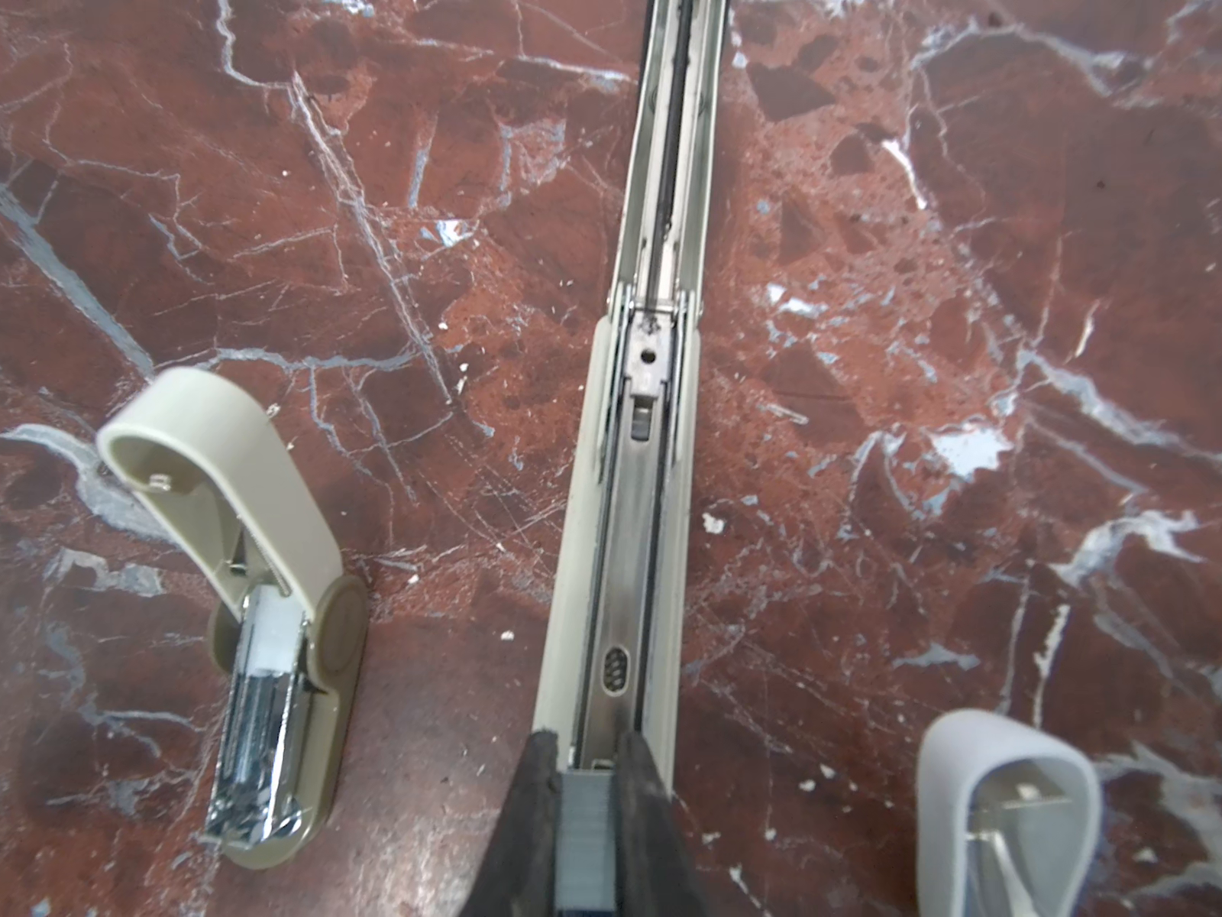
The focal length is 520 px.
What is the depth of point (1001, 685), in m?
0.135
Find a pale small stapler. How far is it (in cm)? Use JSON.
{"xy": [193, 447], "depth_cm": 8.5}
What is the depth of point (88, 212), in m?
0.183
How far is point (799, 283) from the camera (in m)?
0.165
